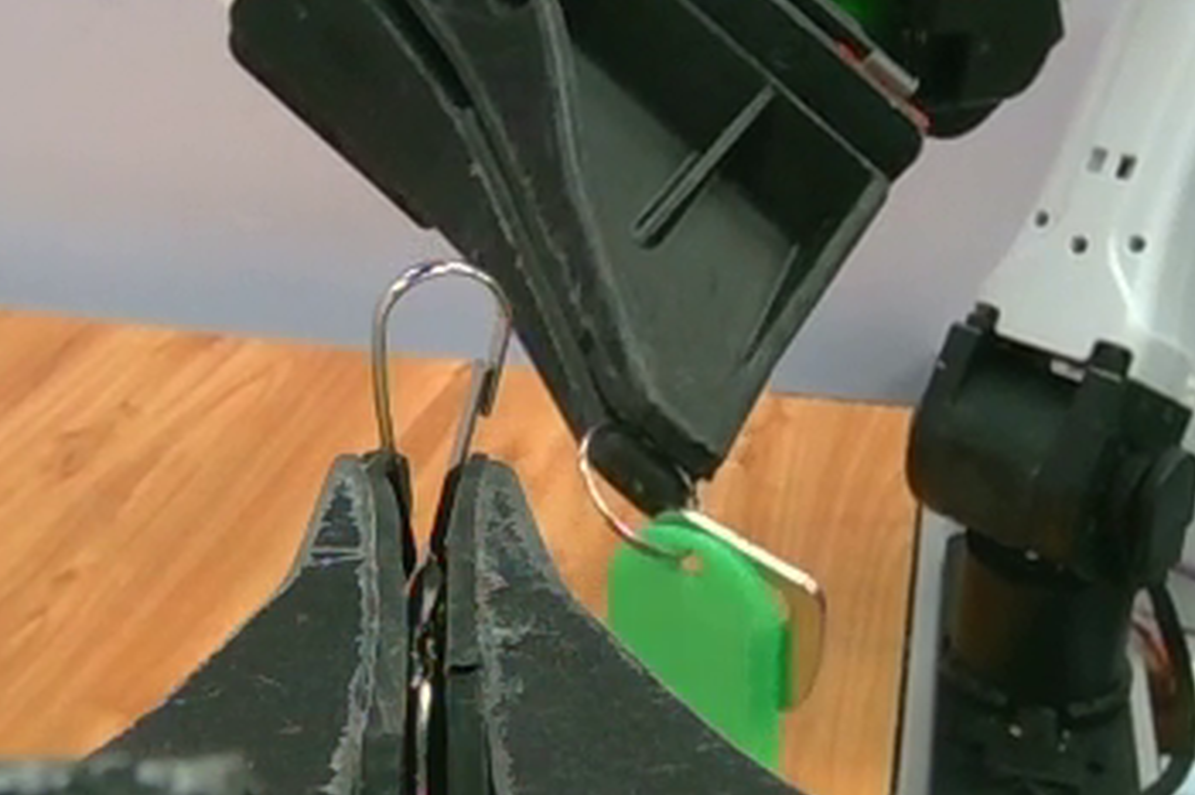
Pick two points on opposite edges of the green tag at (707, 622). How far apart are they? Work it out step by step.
Physical size ≈ 2.4 cm
Opposite edges: (633, 548), (790, 704)
Size in the image = sqrt((790 - 633)^2 + (704 - 548)^2) = 221 px
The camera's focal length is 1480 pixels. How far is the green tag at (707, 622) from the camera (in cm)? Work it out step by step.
Distance from the camera = focal length * physical size / size in the image = 1480 * 2.4 / 221 = 16.1 cm
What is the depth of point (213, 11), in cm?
90.9
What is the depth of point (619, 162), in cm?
21.2
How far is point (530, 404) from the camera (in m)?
0.81
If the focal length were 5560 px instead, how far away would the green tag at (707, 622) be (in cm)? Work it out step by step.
Distance from the camera = focal length * physical size / size in the image = 5560 * 2.4 / 221 = 60.4 cm
